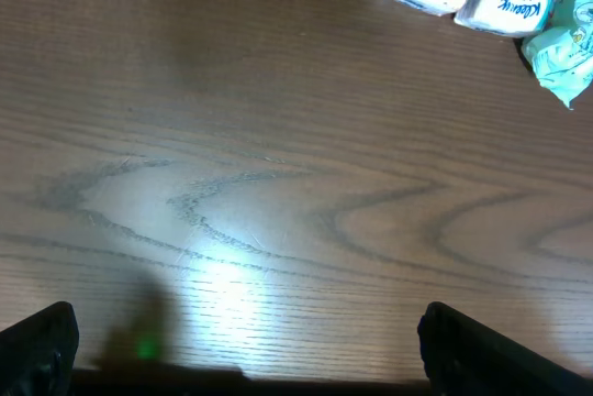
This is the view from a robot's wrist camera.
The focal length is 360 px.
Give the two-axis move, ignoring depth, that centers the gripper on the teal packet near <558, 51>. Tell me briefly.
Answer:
Approximately 219 mm to the right and 56 mm up.
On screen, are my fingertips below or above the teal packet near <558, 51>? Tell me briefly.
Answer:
The fingertips appear below the teal packet near <558, 51> in the photo.
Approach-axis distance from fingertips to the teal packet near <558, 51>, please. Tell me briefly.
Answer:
Close to 196 mm.
